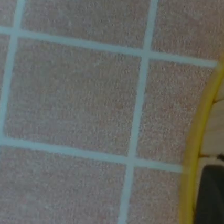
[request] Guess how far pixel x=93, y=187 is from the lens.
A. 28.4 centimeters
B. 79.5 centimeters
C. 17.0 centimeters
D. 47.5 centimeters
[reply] C.
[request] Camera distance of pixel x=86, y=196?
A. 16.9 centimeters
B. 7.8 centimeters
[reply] A.
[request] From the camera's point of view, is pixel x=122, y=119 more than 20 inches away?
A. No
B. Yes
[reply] A.
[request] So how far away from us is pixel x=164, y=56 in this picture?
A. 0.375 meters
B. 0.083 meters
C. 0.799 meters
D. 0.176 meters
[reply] D.
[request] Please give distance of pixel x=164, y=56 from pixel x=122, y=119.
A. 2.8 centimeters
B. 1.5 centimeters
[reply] A.
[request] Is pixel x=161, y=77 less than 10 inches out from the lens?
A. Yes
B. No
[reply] A.
